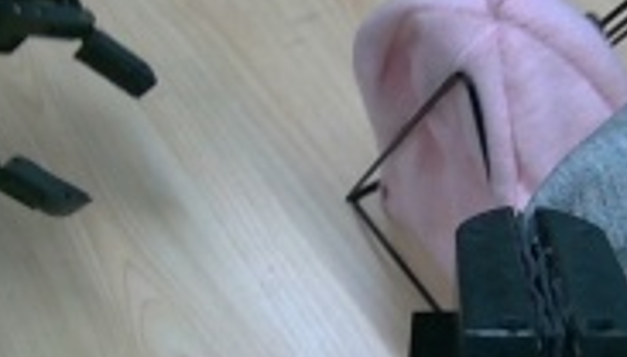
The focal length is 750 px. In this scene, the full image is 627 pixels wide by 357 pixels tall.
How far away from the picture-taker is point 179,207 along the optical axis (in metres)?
0.466

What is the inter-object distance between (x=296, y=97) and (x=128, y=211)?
0.130 metres

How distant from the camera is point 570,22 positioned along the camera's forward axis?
0.261 metres

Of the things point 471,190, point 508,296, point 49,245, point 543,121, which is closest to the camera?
point 508,296

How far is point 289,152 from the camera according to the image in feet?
1.593

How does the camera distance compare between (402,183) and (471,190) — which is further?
(402,183)

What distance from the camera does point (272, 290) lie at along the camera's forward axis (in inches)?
16.70

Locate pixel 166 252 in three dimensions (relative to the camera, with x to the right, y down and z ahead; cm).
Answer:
(-8.1, 4.3, 44.7)

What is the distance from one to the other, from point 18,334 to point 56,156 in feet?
0.405

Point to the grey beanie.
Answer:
(618, 176)

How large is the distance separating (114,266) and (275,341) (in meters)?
0.105

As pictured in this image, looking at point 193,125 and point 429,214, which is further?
point 193,125

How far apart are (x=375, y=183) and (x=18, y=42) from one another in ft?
0.664

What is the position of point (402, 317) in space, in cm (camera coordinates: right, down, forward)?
(4.9, 7.6, 40.3)

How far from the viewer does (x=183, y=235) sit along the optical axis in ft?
1.489

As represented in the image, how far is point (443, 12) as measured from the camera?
27.3 centimetres

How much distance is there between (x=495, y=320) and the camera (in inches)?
3.07

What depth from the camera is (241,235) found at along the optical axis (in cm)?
45.0
